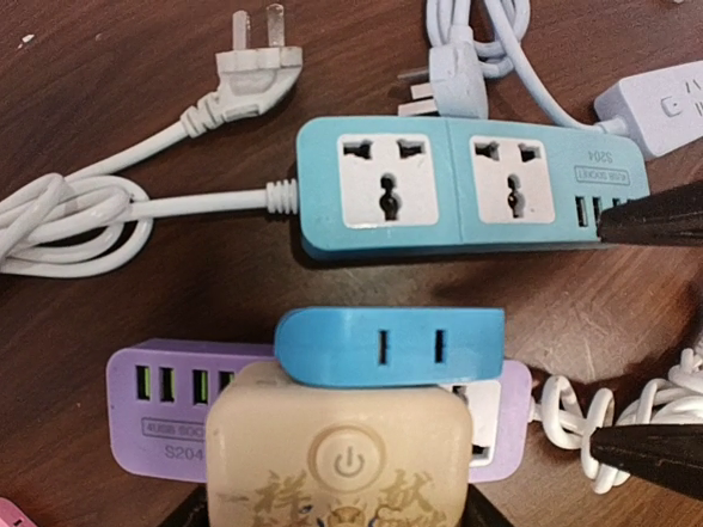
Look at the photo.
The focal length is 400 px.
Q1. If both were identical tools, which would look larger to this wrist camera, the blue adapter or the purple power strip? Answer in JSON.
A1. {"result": "the blue adapter"}

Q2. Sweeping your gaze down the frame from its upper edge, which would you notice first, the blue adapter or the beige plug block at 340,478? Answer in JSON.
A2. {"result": "the blue adapter"}

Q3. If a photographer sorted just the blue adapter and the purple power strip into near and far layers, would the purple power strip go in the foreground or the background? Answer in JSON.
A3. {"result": "the background"}

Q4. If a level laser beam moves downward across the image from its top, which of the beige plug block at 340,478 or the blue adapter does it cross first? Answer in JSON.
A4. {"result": "the blue adapter"}

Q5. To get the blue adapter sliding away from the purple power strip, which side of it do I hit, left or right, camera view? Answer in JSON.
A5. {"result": "left"}

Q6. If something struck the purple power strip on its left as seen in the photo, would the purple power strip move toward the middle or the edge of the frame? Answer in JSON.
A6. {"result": "the middle"}

